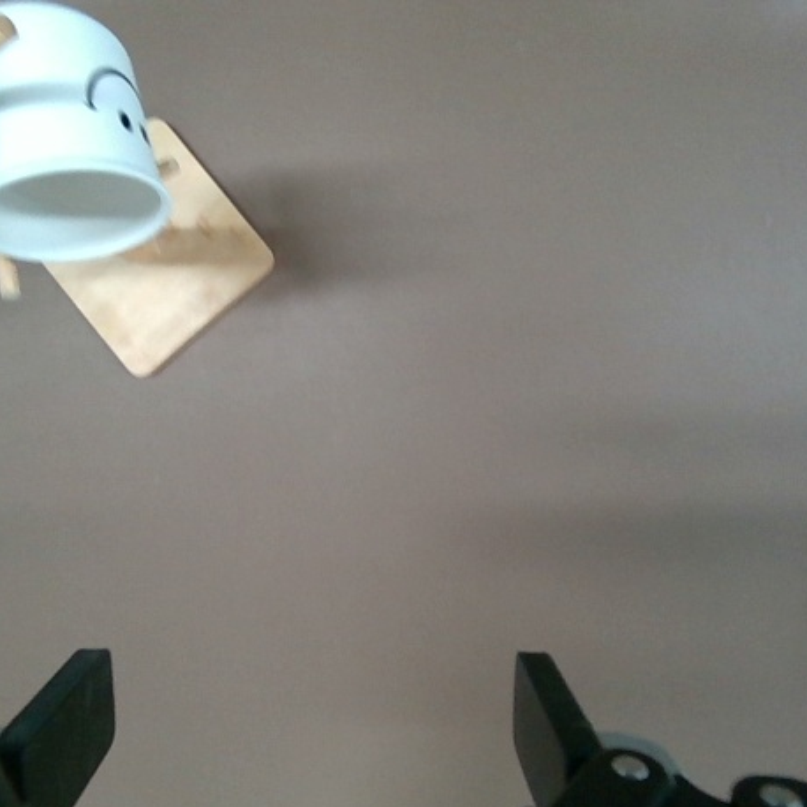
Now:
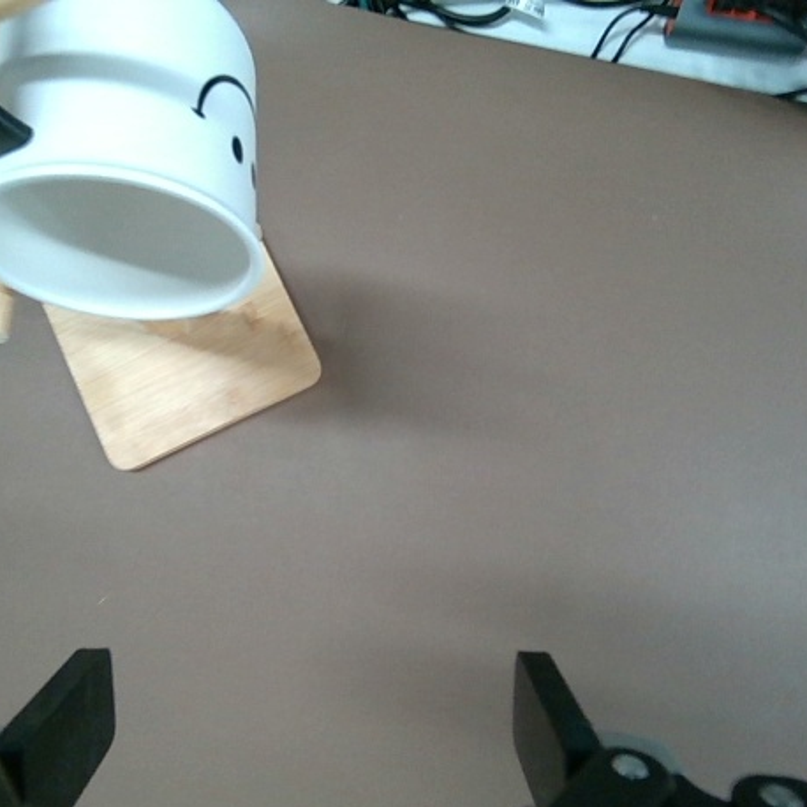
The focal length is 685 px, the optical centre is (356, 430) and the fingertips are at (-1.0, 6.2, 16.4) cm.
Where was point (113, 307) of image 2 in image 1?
[89, 251]
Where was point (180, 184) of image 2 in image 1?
[93, 161]
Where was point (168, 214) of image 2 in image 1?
[97, 181]
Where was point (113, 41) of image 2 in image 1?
[20, 75]
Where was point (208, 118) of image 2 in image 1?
[98, 108]
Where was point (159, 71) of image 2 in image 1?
[56, 86]
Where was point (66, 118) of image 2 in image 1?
[8, 138]
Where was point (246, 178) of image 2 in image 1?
[139, 139]
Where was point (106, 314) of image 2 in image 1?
[88, 257]
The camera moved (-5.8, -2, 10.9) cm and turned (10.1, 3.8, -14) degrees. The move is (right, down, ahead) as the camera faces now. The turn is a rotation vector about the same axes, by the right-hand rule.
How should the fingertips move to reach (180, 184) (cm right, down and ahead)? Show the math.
Match in image 1: (93, 161)
Lens distortion: small
With the camera's turn undone = (93, 161) rotated by (-10.1, -3.8, 14) degrees = (114, 229)
Disparity in x = 114 - 180 = -66 px
Pixels from centre = 114 - 356 = -242 px
Depth = (focal length · move right - pixels from centre · move ahead) / disparity = (685 · (-5.8) - (-242) · 10.9) / (-66) = (-3973 - (-2637.8)) / (-66) = -1335.2 / (-66) = 20.2 cm
Right of the camera = (x - centre x) · depth / focal length = (180 - 356) · 20.2 / 685 = -5.2 cm
Down from the camera = (y - centre y) · depth / focal length = (184 - 430) · 20.2 / 685 = -7.3 cm
From the fingertips = (right, down, depth) - fingertips = (-5.2, -7.3, 20.2) - (-1.0, 6.2, 16.4) = (-4.2, -13.5, 3.8) cm
Would closing now pinch that exact spot? no
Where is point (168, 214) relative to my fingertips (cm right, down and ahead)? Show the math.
Match in image 1: (97, 181)
Lens distortion: small
With the camera's turn undone = (97, 181) rotated by (-10.1, -3.8, 14) degrees = (112, 248)
Disparity in x = 112 - 168 = -56 px
Pixels from centre = 112 - 356 = -244 px
Depth = (focal length · move right - pixels from centre · move ahead) / disparity = (685 · (-5.8) - (-244) · 10.9) / (-56) = (-3973 - (-2659.6)) / (-56) = -1313.4 / (-56) = 23.5 cm
Right of the camera = (x - centre x) · depth / focal length = (168 - 356) · 23.5 / 685 = -6.4 cm
Down from the camera = (y - centre y) · depth / focal length = (214 - 430) · 23.5 / 685 = -7.4 cm
From the fingertips = (right, down, depth) - fingertips = (-6.4, -7.4, 23.5) - (-1.0, 6.2, 16.4) = (-5.4, -13.6, 7.1) cm
Would closing now pinch that exact spot? no
